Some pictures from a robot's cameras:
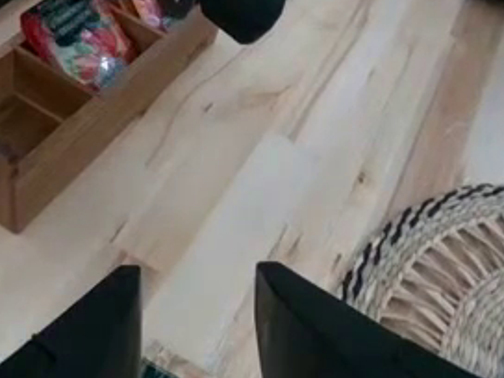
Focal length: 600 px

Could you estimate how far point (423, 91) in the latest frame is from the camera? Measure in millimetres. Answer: 496
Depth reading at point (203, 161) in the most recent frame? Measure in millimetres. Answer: 387
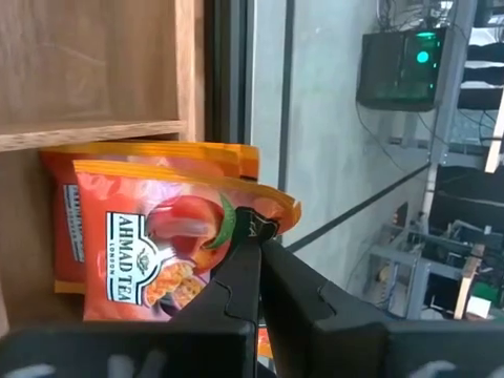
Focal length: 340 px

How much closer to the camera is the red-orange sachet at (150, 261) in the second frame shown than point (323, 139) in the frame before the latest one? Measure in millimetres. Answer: 321
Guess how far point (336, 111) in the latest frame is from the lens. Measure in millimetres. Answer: 2268
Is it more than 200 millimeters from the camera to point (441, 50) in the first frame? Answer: Yes.
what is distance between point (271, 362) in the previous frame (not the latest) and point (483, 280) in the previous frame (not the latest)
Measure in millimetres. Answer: 316
